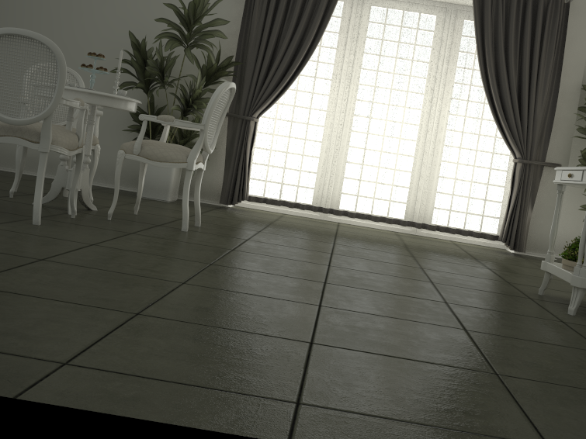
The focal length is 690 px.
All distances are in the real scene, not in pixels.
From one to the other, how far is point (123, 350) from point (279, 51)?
5243 mm

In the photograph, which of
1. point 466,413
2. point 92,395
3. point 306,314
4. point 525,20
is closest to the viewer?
point 92,395

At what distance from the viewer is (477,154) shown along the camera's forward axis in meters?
6.90

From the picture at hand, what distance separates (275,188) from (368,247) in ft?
6.24

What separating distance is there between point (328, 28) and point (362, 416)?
19.0 feet

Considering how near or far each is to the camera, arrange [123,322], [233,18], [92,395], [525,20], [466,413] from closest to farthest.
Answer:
[92,395] < [466,413] < [123,322] < [525,20] < [233,18]

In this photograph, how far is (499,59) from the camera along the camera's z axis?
6607 mm

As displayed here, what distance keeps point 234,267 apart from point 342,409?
1.86 m

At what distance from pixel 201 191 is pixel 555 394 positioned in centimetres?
545

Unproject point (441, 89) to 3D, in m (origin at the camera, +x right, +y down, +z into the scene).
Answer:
(1.51, -1.32, 6.83)

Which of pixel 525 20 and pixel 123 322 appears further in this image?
pixel 525 20

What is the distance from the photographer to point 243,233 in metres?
5.03

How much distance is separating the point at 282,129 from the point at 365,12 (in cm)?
148

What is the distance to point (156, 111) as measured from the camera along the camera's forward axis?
682 cm

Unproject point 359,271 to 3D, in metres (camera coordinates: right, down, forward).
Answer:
(0.39, 0.31, 4.04)

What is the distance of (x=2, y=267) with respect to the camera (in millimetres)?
2722

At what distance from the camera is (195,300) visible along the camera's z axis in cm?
266

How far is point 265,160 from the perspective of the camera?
707cm

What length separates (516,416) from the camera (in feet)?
6.09

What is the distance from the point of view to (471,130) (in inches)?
269

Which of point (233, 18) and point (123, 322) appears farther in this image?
point (233, 18)

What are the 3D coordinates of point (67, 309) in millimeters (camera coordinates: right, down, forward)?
(-719, 287, 2258)

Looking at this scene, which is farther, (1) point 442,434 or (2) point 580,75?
(2) point 580,75
